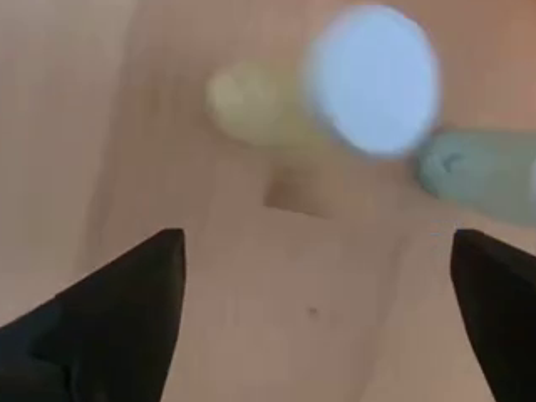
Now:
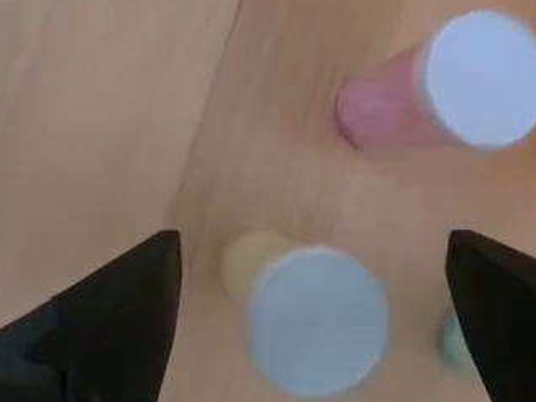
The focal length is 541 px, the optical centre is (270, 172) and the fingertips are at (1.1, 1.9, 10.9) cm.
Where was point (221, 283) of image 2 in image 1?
[212, 127]
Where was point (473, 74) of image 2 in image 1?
out of view
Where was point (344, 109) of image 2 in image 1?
out of view
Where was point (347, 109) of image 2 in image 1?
out of view
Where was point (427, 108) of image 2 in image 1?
out of view
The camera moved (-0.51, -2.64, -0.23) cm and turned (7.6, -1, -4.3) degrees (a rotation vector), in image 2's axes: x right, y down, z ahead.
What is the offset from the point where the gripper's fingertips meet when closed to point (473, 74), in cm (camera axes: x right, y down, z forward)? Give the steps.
Match in image 1: out of view, so can't triangulate
Depth by eye ≈ 10.2 cm
Right of the camera = (x - centre x) × depth / focal length = (473 - 270) × 10.2 / 541 = 3.8 cm
Down from the camera = (y - centre y) × depth / focal length = (74 - 172) × 10.2 / 541 = -1.8 cm
Offset = (right, down, depth) - fingertips = (3.8, -1.8, 10.2) - (1.1, 1.9, 10.9) = (2.7, -3.7, -0.7) cm
Between the fingers? no
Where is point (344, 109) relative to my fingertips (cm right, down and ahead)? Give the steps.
Match in image 1: out of view, so can't triangulate
Depth by eye ≈ 15.0 cm
Right of the camera = (x - centre x) × depth / focal length = (344 - 270) × 15.0 / 541 = 2.1 cm
Down from the camera = (y - centre y) × depth / focal length = (109 - 172) × 15.0 / 541 = -1.7 cm
Offset = (right, down, depth) - fingertips = (2.1, -1.7, 15.0) - (1.1, 1.9, 10.9) = (1.0, -3.6, 4.1) cm
Between the fingers? no
